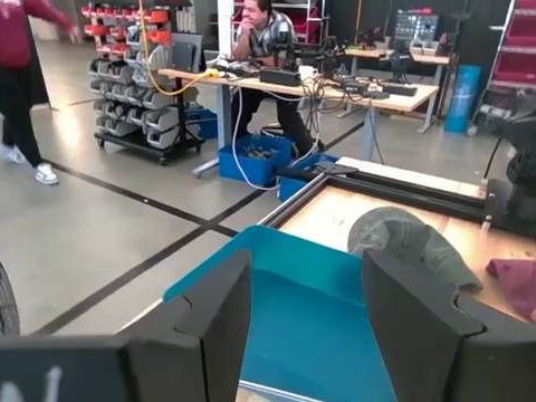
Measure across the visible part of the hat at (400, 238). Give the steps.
Physical size: about 16.4 cm
Edge pixels: (354, 224), (462, 259)
Size in pixels = sqrt((462 - 354)^2 + (259 - 224)^2) = 114 px
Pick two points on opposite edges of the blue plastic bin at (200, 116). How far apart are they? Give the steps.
Physical size: about 29.4 cm
Edge pixels: (202, 107), (202, 137)
Size in pixels = 137 - 107 = 30 px
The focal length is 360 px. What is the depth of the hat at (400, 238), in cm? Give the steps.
Depth = focal length * physical size / size in pixels = 360 * 16.4 / 114 = 51.8 cm
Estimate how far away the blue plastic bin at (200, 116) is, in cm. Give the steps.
Depth = focal length * physical size / size in pixels = 360 * 29.4 / 30 = 352.8 cm
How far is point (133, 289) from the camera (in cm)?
172.9
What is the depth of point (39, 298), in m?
1.653
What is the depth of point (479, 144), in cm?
362.3
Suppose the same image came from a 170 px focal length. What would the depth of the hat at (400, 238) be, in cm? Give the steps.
Depth = focal length * physical size / size in pixels = 170 * 16.4 / 114 = 24.5 cm
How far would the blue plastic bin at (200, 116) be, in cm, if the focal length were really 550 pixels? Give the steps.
Depth = focal length * physical size / size in pixels = 550 * 29.4 / 30 = 539.0 cm
